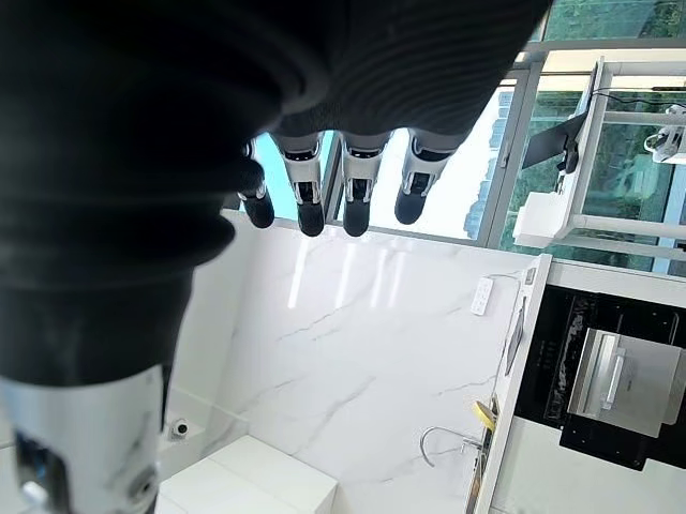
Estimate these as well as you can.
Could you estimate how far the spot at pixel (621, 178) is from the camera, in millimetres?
1454mm, roughly.
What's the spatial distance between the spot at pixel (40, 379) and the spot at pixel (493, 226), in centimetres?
Roughly 167.4cm in a straight line.
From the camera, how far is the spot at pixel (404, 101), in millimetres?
The depth is 76mm.
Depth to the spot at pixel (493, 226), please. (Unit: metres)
1.514m or so.
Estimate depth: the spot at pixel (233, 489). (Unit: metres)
Somewhere near 1.429m.
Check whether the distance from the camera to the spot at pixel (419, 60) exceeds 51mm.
Yes.
